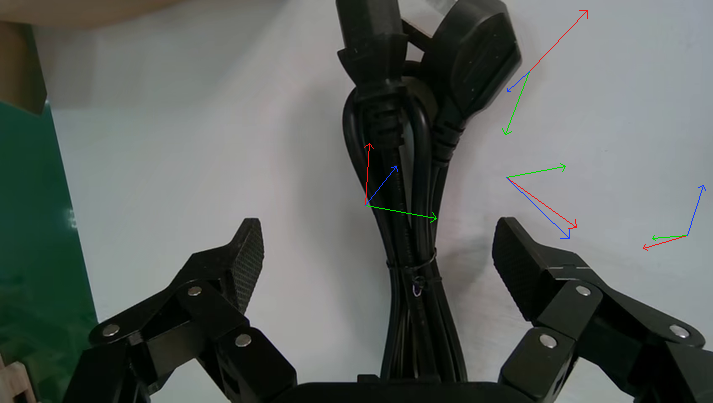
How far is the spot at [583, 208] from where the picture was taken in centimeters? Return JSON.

{"answer_cm": 15.5}

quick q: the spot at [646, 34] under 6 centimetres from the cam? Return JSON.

{"answer": false}

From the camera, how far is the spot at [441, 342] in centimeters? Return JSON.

{"answer_cm": 15.3}

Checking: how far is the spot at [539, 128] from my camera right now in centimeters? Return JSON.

{"answer_cm": 15.4}

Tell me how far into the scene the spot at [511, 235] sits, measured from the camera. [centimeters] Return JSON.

{"answer_cm": 14.0}

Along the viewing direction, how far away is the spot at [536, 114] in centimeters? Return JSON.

{"answer_cm": 15.3}

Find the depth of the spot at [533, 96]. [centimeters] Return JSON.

{"answer_cm": 15.2}

